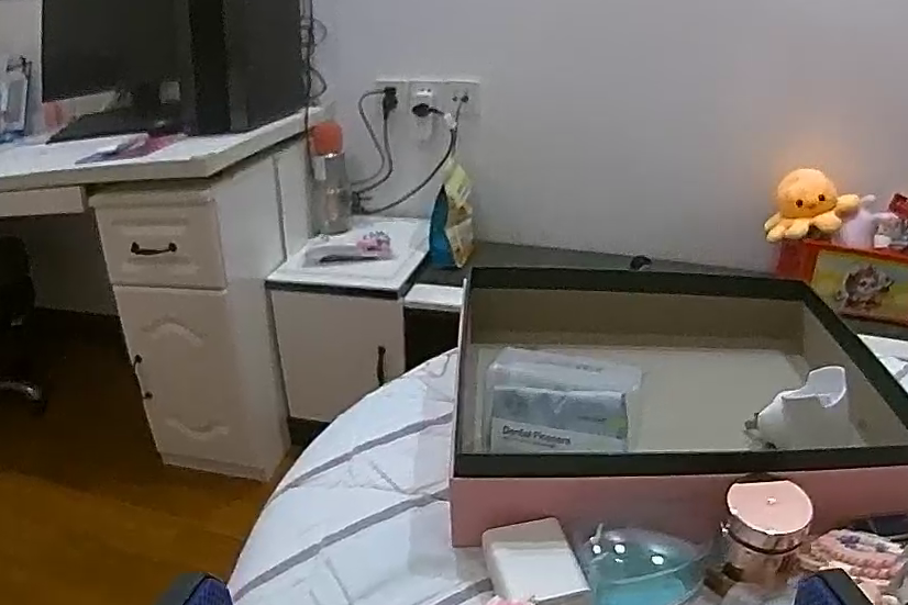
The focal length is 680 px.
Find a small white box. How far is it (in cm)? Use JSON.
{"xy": [532, 561], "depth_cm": 30.8}
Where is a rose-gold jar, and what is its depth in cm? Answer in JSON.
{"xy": [764, 527], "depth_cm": 29.0}
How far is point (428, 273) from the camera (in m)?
1.413
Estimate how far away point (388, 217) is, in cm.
157.7
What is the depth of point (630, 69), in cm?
135.7
